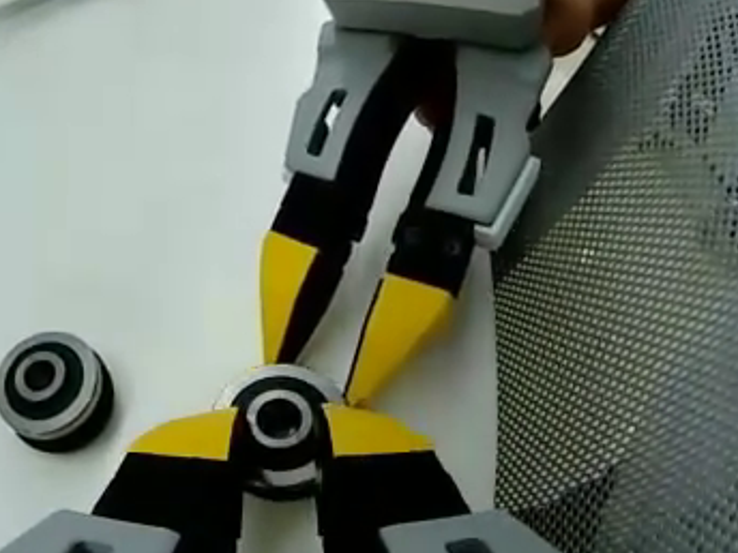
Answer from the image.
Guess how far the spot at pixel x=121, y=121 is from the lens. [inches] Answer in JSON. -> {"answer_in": 10.1}
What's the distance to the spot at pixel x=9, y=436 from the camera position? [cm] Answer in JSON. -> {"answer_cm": 11.9}
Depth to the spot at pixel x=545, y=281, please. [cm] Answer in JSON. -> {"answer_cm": 20.6}
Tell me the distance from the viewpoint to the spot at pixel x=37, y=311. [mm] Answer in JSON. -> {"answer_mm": 156}
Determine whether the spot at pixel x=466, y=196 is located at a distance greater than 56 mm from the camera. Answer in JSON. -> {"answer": true}
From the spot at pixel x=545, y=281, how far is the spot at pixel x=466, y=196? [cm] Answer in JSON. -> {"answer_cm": 9.5}
